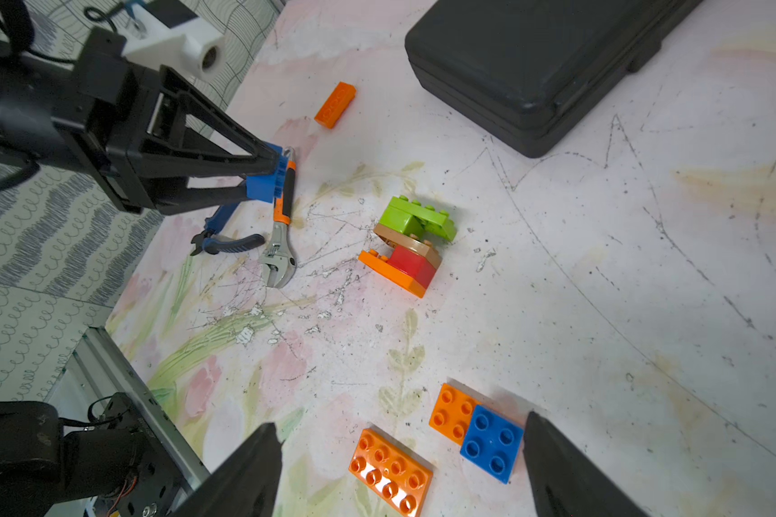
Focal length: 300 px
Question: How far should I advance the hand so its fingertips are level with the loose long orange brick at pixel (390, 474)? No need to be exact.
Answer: The loose long orange brick at pixel (390, 474) is 8 cm ahead.

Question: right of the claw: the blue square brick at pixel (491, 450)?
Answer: Yes

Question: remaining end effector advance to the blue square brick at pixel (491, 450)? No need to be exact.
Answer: Still 6 cm.

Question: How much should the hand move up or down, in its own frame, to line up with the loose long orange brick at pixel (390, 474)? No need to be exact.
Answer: For the arm to point straight at the loose long orange brick at pixel (390, 474), its up/down shift in the tool frame is 15 cm down.

